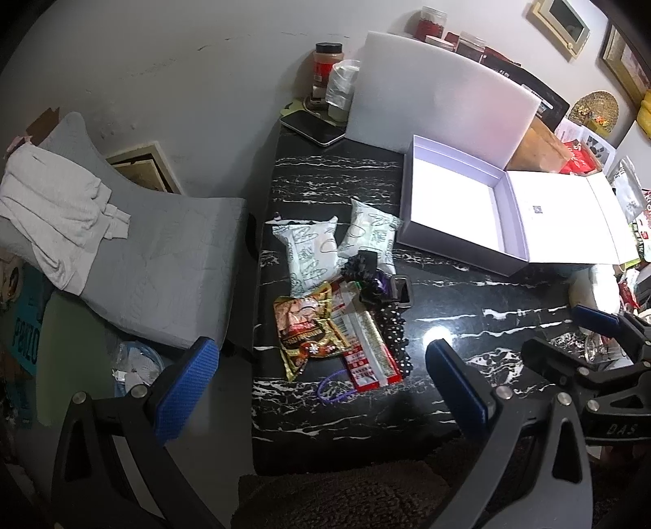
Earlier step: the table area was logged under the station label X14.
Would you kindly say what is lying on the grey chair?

A white cloth is draped on the grey chair.

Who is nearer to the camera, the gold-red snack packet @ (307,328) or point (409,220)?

The gold-red snack packet @ (307,328)

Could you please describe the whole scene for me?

A black marble-patterned table stands against a pale wall, with several snack packets, an open white box and some jars on it. A grey chair with a white cloth is to the left, and black robotic gripper parts reach in from the lower edges. The right side of the table is cluttered with assorted packages and other items.

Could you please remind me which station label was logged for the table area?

X14

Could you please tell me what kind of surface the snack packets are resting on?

A black, marble-patterned tabletop

